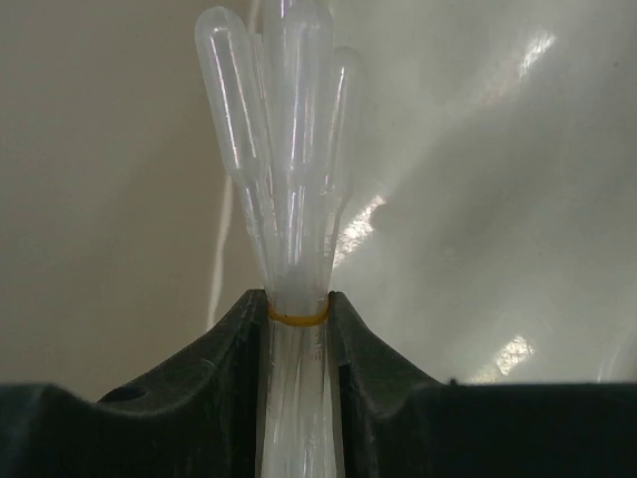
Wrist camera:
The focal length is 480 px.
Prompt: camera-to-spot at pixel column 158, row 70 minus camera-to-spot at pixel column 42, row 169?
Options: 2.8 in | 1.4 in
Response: 1.4 in

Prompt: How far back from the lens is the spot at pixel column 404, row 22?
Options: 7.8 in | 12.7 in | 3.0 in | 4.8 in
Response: 7.8 in

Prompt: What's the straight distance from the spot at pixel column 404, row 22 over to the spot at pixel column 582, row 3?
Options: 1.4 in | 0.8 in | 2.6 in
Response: 2.6 in

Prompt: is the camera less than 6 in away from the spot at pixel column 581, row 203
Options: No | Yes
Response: No

